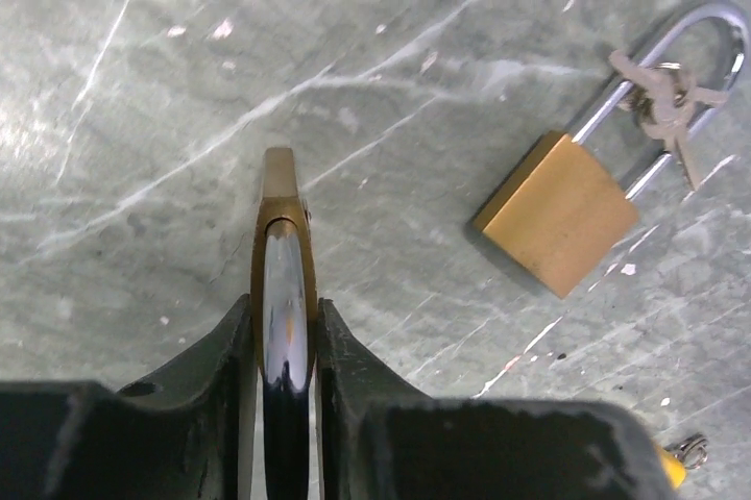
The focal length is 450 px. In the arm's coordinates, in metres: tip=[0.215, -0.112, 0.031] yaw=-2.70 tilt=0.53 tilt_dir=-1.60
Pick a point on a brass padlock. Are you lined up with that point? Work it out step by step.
Brass padlock: pixel (558, 214)
Going straight down, the gripper lands at: (277, 273)
Error right in the image ≈ 0.103 m
Error up in the image ≈ 0.022 m
Image right, in the arm's axes = (cos(yaw), sin(yaw)) = (cos(-2.70), sin(-2.70)) = (-0.904, -0.427)
Image up, in the arm's axes = (-sin(yaw), cos(yaw)) = (0.427, -0.904)
Move = error right · image right + error up · image up = 0.103 · (-0.904, -0.427) + 0.022 · (0.427, -0.904) = (-0.084, -0.064) m
Target = tip + move = (0.215, -0.112) + (-0.084, -0.064) = (0.131, -0.176) m
Distance to move = √((-0.084)² + (-0.064)²) = 0.106 m
Lined up (within 0.02 m)? 0.106 ≥ 0.02, so no
